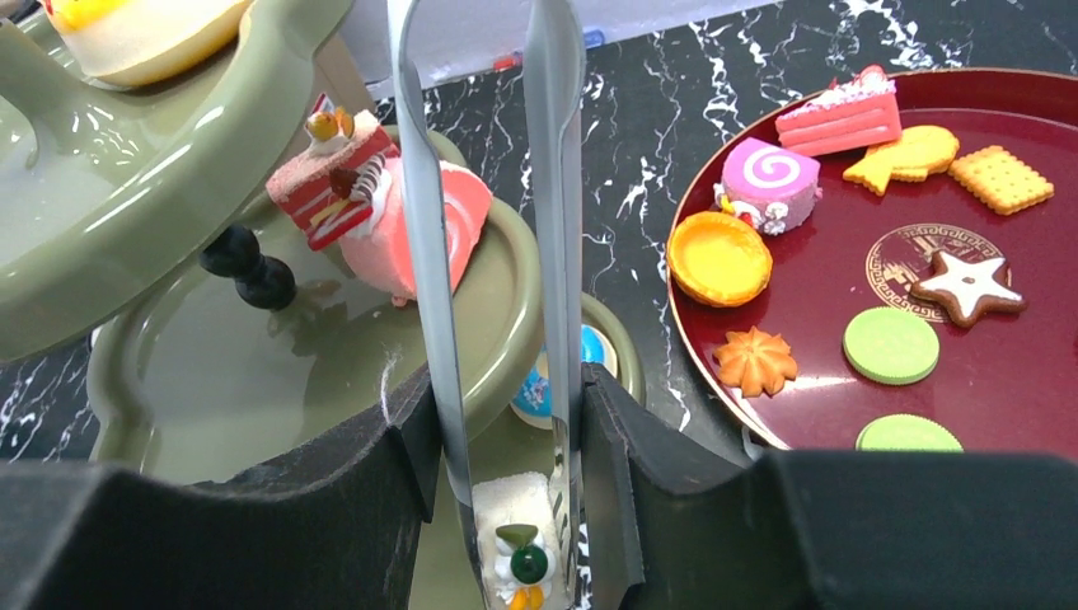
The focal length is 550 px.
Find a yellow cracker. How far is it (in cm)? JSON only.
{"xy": [993, 174], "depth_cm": 32.7}
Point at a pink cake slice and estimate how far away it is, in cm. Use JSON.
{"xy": [769, 174], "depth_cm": 34.6}
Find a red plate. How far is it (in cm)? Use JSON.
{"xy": [997, 393], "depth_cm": 27.1}
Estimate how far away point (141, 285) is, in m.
0.112
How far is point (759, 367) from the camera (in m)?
0.307
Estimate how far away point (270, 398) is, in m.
0.235
